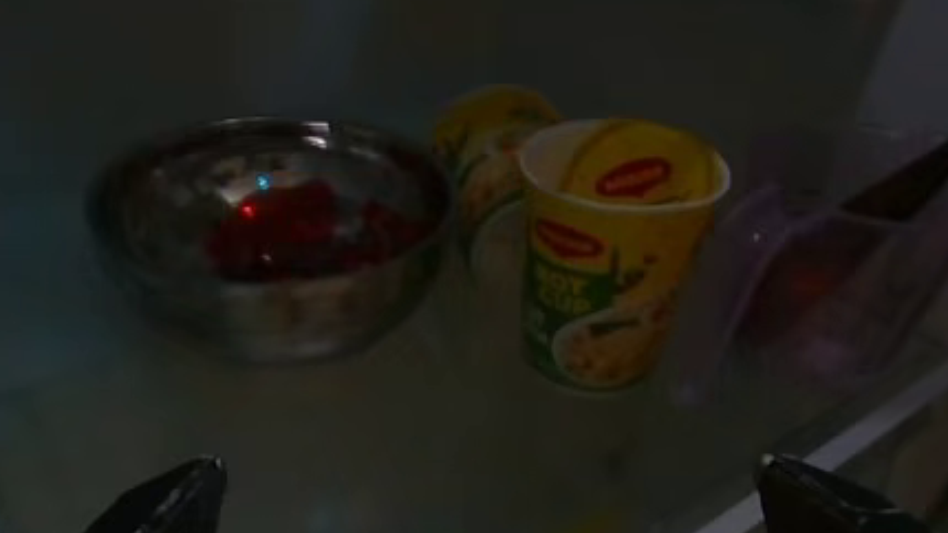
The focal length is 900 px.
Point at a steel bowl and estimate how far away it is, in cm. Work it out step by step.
Position in the image: (159, 201)
Opposite edges: (98, 241), (444, 241)
Span in the image = 444 - 98 = 346 px
Physical span ≈ 16.4 cm
Distance from the camera = focal length · physical span / span in the image = 900 · 16.4 / 346 = 42.7 cm
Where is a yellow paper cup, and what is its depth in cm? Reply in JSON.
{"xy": [605, 263], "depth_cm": 38.9}
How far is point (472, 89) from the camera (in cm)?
53.0
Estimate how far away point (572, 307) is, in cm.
41.4
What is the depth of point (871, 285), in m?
0.43
